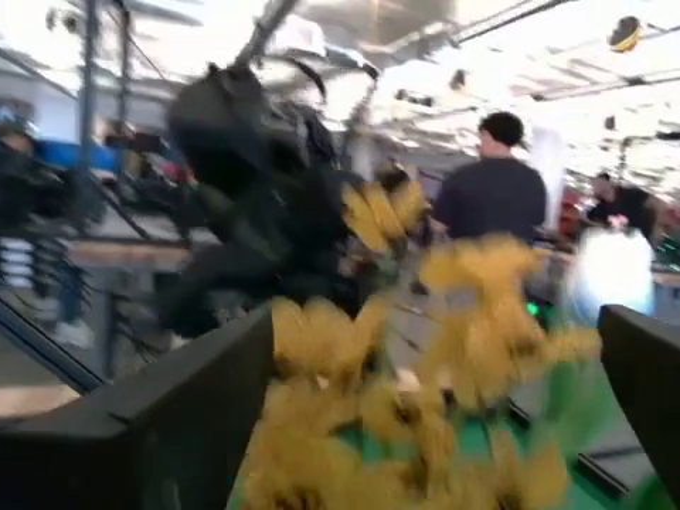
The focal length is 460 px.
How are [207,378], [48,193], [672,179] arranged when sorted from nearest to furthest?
[207,378]
[48,193]
[672,179]

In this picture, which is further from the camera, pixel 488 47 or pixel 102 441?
pixel 488 47

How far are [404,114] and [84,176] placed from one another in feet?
8.542

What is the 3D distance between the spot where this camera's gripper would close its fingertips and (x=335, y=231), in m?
0.198

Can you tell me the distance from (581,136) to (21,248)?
147.07 inches

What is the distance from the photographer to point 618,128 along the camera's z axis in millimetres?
3354

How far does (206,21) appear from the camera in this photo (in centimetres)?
331.0

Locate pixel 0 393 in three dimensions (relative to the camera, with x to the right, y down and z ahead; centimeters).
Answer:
(-43.0, 17.6, 62.5)

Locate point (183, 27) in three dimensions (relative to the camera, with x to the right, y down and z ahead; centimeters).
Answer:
(-108.9, -160.0, 332.6)

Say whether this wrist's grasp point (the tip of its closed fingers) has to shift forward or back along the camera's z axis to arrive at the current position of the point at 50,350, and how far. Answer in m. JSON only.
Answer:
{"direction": "forward", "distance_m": 0.409}

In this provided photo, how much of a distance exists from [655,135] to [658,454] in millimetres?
4034

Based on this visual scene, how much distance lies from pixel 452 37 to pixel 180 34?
204.0 centimetres

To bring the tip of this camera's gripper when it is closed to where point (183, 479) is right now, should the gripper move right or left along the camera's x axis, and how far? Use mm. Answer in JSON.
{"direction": "left", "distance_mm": 46}

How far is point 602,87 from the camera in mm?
3311

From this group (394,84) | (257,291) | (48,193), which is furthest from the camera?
(394,84)

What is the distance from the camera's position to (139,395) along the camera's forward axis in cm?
6.8

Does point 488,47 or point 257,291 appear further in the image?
point 488,47

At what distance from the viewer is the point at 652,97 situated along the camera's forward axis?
3213 mm

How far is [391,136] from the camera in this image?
4.063 metres

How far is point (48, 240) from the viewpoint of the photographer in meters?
2.208

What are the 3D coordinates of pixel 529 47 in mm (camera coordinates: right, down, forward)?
(1484, -1629, 3441)

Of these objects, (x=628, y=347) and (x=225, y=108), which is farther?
(x=225, y=108)

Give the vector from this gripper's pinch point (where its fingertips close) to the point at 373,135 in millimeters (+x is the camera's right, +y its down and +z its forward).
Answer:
(288, -1094, 3991)

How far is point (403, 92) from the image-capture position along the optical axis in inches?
156.18

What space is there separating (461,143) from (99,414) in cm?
412.7

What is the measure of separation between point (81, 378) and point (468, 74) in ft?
12.722

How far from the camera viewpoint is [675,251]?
8.605 feet
